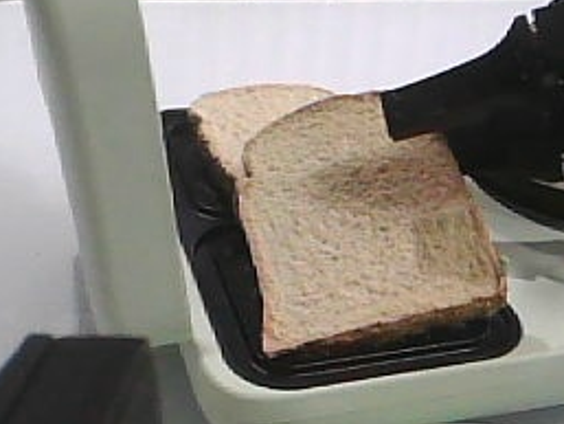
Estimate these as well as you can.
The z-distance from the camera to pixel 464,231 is 48.6 cm.
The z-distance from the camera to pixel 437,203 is 49.4 cm.
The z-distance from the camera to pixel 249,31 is 90.0 cm.
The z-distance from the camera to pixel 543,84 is 45.1 cm.
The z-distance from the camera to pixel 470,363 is 46.1 cm.
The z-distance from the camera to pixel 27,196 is 65.8 cm.
